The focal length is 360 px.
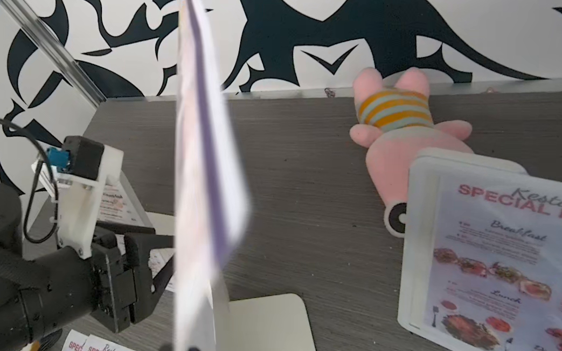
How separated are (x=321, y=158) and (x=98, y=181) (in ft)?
1.157

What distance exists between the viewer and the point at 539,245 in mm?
286

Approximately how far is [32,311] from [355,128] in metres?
0.390

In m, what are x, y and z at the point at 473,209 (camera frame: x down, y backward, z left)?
(0.021, -0.292, -0.127)

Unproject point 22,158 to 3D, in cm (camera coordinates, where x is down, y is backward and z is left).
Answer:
(-3.4, -69.4, 57.3)

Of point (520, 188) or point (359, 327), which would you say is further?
point (359, 327)

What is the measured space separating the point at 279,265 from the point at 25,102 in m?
0.645

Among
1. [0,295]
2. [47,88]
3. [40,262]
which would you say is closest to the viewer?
[0,295]

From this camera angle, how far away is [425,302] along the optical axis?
38.1 centimetres

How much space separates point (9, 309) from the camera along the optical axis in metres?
0.217

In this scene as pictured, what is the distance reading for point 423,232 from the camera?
1.075 feet

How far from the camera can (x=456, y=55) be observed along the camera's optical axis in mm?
557

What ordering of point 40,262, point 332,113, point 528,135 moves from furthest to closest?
point 332,113, point 528,135, point 40,262

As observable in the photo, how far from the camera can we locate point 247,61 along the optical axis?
648 mm

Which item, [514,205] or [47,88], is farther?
[47,88]

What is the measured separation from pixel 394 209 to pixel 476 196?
14.7 cm

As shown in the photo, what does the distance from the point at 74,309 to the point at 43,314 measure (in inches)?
0.95

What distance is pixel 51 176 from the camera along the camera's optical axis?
10.35 inches

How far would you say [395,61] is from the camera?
0.585 m

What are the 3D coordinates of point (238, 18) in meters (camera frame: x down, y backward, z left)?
(-0.239, -0.581, 0.072)

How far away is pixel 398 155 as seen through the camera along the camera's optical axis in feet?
1.426

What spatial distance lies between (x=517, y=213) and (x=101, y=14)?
0.683 m

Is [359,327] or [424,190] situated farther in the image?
[359,327]
